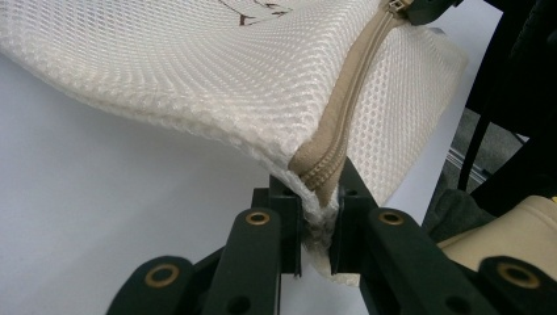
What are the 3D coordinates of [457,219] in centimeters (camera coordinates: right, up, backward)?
(17.0, -5.9, -26.9)

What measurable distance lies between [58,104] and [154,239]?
0.081 metres

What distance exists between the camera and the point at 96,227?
109 millimetres

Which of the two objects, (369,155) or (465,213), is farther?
(465,213)

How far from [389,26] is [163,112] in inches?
4.99

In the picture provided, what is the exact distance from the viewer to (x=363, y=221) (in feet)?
0.244

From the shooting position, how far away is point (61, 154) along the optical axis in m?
0.120

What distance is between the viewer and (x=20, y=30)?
106 millimetres

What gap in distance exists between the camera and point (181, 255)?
111 mm

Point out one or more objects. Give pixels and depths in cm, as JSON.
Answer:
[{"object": "beige zipper tape", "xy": [342, 125], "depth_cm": 9.0}]

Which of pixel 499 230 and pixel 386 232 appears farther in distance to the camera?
pixel 499 230

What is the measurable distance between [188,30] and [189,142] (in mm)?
72

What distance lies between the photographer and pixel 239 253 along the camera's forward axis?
58mm

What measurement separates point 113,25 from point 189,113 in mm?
101

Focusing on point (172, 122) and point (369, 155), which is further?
point (369, 155)

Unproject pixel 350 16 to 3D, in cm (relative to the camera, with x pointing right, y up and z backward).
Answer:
(3.4, 6.7, -13.4)

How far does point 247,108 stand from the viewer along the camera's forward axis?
0.268 ft

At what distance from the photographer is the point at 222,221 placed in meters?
0.124
